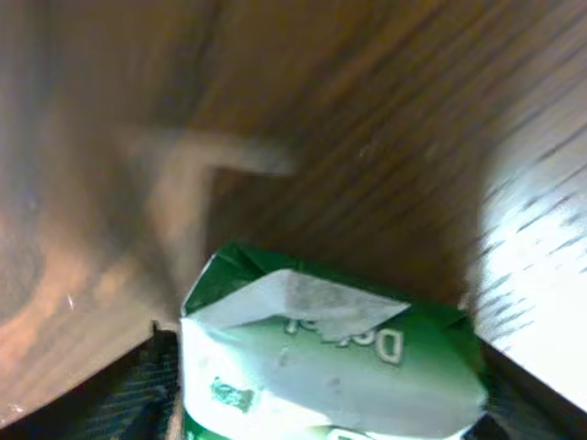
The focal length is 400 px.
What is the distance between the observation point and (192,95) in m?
0.072

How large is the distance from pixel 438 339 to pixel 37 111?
88 mm

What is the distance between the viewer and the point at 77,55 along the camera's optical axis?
0.235 ft

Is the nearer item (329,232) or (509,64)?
(509,64)

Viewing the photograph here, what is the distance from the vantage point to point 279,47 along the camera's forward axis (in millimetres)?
65

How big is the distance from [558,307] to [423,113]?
5.4 cm

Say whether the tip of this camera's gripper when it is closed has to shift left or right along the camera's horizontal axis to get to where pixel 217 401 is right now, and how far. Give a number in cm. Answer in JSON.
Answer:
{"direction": "left", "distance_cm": 1.9}

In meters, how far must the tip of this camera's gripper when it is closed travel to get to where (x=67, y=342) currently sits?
0.074

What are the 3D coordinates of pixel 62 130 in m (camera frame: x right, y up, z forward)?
(-0.045, 0.018, 0.080)

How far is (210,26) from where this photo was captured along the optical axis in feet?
0.212

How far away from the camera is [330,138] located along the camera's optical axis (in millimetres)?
71

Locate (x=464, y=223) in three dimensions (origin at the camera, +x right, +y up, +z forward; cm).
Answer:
(3.3, -0.1, 7.5)

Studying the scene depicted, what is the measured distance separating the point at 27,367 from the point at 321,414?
0.107 meters

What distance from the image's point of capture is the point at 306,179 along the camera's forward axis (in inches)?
3.00

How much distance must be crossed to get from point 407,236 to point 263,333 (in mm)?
34

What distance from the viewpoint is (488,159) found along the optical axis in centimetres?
6.8

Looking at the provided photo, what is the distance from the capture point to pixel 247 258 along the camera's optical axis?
0.264 ft

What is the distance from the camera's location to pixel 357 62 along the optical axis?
0.064 meters

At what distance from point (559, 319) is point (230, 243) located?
0.074 meters

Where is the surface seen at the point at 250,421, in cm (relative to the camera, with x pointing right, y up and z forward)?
(-0.8, -3.6, 7.2)

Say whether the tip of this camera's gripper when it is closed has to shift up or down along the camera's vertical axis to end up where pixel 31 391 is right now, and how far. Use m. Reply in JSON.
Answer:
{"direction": "down", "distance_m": 0.023}

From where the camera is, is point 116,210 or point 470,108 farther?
point 116,210

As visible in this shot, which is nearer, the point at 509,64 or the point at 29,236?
the point at 509,64

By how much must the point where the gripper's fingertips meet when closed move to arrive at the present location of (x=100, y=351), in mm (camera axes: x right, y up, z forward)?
(-61, -4, 23)

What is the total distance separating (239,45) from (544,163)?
5.6cm
